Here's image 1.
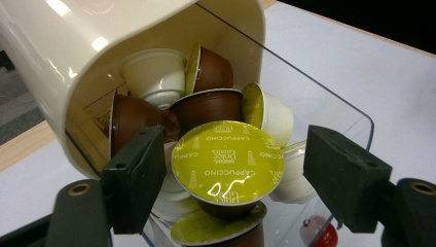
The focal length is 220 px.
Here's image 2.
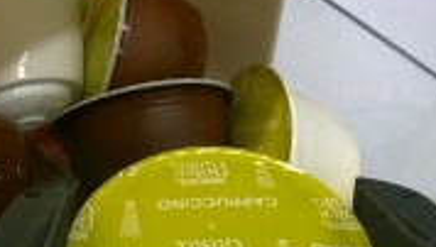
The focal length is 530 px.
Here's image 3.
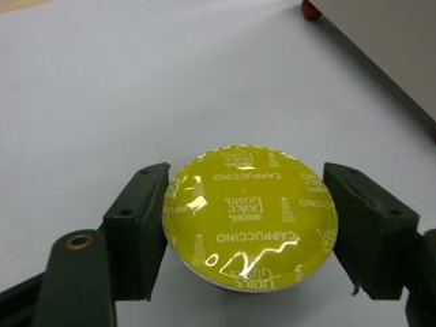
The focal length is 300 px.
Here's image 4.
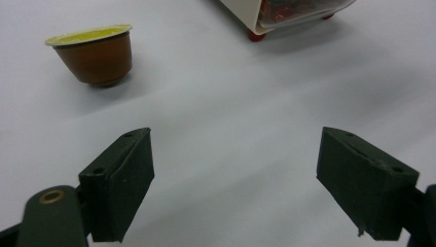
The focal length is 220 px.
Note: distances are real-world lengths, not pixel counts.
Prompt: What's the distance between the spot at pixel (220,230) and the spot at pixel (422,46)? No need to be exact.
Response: Straight line: 267 millimetres.

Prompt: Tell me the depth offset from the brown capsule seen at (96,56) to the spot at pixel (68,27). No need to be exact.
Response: 66 millimetres more distance.

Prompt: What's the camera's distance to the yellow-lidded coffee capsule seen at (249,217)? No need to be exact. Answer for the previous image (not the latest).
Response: Approximately 86 millimetres.

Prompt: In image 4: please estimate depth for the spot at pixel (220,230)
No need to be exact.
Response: About 117 millimetres from the camera.

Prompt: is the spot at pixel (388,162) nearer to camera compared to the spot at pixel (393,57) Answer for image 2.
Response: yes

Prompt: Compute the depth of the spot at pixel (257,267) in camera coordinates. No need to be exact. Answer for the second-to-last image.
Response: That's 78 millimetres.

